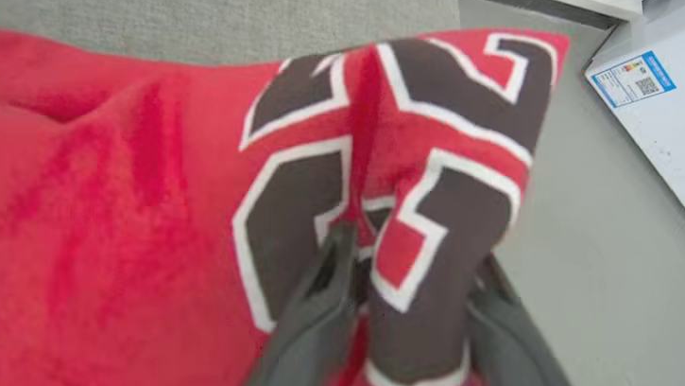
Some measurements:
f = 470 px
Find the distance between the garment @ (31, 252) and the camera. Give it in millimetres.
Looks like 146 mm.
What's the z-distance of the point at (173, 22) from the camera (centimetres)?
The camera is 18.3 cm from the point at (173, 22).
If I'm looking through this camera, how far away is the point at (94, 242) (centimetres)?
Roughly 14.7 cm from the viewpoint.
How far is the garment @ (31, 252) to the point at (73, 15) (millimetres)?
Straight line: 84 mm.
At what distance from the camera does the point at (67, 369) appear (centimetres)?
Estimated at 14.6 cm.
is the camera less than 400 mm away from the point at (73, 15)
Yes.
